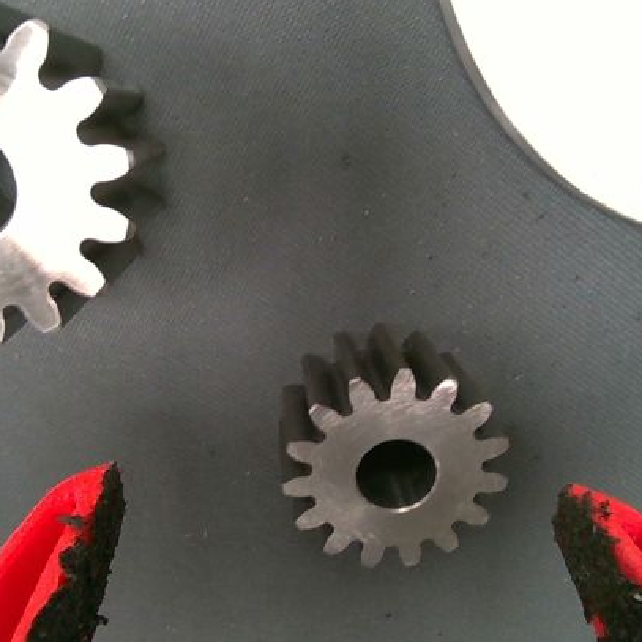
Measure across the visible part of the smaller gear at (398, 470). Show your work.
Real size ≈ 4.3 cm
Opposite edges: (304, 371), (452, 527)
Apparent size = √((452 - 304)² + (527 - 371)²) = 215 px
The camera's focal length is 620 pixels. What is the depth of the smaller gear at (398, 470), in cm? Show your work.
Depth = focal length · real size / apparent size = 620 · 4.3 / 215 = 12.4 cm
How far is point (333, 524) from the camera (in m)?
0.120
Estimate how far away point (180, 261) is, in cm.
12.5
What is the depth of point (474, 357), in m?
0.134
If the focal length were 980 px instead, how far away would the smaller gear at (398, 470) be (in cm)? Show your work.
Depth = focal length · real size / apparent size = 980 · 4.3 / 215 = 19.6 cm
